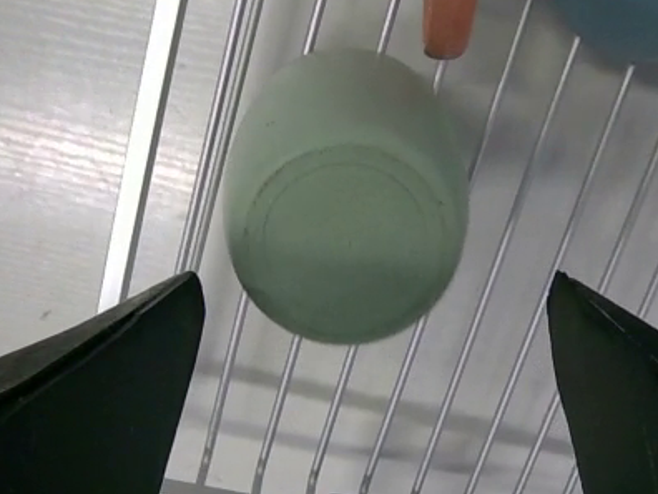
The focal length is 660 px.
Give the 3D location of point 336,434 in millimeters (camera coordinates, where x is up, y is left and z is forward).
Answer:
(-97, -5, 345)

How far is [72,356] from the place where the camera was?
0.101 meters

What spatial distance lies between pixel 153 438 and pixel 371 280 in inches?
2.17

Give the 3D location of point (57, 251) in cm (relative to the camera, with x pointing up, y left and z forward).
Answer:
(-0.2, 12.4, 31.4)

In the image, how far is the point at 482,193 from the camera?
0.298 metres

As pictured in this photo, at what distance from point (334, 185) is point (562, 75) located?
179mm

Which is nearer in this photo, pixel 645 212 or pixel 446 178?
pixel 446 178

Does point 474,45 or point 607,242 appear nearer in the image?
point 474,45

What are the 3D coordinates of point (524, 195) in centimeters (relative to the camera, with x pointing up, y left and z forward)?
(2.4, -9.1, 29.7)

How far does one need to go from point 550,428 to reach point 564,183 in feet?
0.437

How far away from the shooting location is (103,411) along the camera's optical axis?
106 millimetres

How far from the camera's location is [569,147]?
0.289 m

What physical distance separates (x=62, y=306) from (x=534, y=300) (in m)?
0.226

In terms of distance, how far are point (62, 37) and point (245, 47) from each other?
77 mm

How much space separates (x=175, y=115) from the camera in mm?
291

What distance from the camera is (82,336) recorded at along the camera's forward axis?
11.0 cm

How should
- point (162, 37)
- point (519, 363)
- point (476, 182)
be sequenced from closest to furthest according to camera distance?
point (162, 37), point (476, 182), point (519, 363)

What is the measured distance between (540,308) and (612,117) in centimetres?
9.7

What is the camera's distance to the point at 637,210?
295 millimetres

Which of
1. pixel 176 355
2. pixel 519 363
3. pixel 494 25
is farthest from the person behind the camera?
pixel 519 363

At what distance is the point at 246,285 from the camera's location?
0.502ft

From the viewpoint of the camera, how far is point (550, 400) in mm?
333
